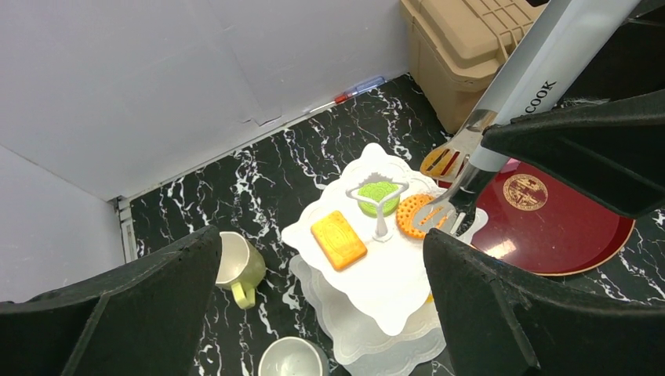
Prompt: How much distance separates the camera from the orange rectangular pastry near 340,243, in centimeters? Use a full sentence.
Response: Measured from the camera, the orange rectangular pastry near 340,243 is 33.1 cm away.

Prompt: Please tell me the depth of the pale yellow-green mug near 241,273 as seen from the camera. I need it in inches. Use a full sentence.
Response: The range from the camera to the pale yellow-green mug near 241,273 is 19.6 in.

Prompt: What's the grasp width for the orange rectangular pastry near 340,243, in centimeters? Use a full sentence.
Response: Measured across, the orange rectangular pastry near 340,243 comes to 3.6 cm.

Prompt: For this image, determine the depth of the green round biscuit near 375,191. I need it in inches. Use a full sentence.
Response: The estimated depth of the green round biscuit near 375,191 from the camera is 13.9 in.

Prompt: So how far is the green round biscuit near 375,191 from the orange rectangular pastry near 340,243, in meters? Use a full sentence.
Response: A straight line from the green round biscuit near 375,191 to the orange rectangular pastry near 340,243 would be 0.066 m long.

